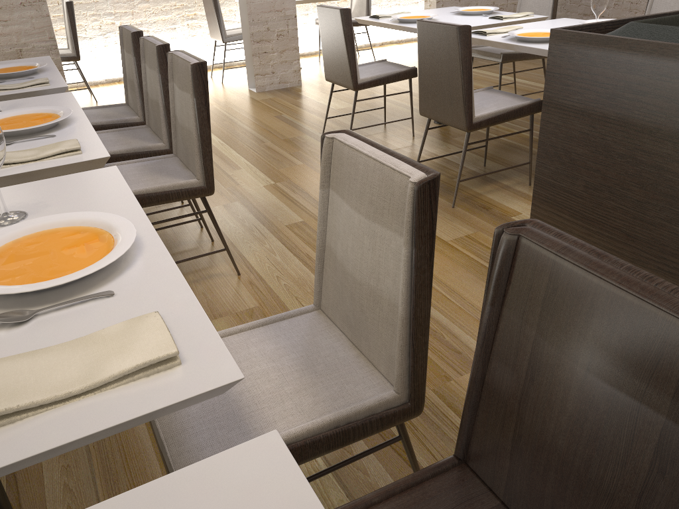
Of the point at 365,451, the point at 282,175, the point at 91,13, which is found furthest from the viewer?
the point at 91,13

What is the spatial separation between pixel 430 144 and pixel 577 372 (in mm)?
3364

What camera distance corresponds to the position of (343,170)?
125cm

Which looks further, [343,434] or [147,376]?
[343,434]

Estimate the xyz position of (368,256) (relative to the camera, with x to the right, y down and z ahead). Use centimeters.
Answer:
(6, 5, 119)

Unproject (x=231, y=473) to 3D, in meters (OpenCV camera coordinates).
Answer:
(-0.12, 0.27, 0.65)

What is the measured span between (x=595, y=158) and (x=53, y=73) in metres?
2.48

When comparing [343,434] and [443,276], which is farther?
[443,276]

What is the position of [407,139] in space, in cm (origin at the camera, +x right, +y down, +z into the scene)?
(48, -64, 414)

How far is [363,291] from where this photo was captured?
1222 millimetres

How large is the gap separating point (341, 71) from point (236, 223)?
1428 millimetres

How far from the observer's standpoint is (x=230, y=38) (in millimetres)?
5983

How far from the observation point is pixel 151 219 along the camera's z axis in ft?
10.2

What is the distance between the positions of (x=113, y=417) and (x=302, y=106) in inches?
180

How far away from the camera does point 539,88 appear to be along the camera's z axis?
17.4 feet

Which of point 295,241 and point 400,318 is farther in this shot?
point 295,241

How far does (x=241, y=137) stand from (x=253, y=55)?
1.50 meters

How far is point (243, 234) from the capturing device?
290 cm

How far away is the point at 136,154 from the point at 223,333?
1.59 m

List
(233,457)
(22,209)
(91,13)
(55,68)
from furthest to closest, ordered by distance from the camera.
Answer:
1. (91,13)
2. (55,68)
3. (22,209)
4. (233,457)

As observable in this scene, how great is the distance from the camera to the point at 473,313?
221cm

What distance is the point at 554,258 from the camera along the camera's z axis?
0.77 m

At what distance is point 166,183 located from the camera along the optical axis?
229cm
